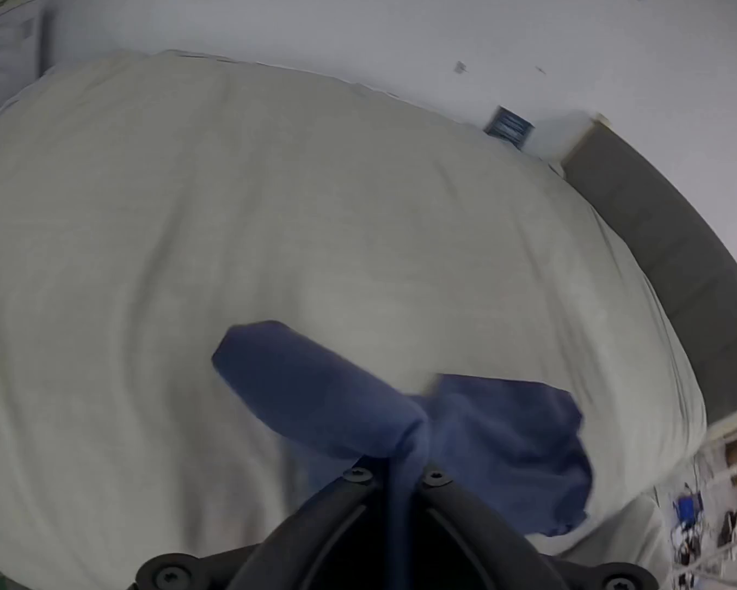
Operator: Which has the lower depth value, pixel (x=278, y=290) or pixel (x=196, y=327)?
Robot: Pixel (x=196, y=327)
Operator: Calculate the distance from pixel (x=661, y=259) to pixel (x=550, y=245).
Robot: 0.453 meters
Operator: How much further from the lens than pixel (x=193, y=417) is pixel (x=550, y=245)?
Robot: 0.372 meters
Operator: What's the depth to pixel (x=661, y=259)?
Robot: 0.617 meters
